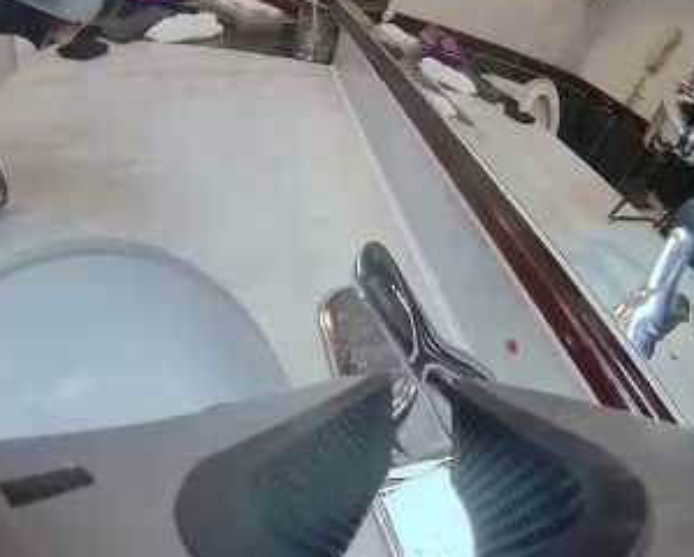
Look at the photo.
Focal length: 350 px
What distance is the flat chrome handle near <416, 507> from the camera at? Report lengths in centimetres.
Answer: approximately 21.4 centimetres
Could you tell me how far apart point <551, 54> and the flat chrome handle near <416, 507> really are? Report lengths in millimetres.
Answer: approximately 1870 millimetres
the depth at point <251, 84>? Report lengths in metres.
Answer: approximately 0.584 metres
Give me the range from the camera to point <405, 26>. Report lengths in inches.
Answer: approximately 45.8 inches
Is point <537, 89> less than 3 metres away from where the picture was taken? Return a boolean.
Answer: true
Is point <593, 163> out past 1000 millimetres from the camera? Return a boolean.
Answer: true
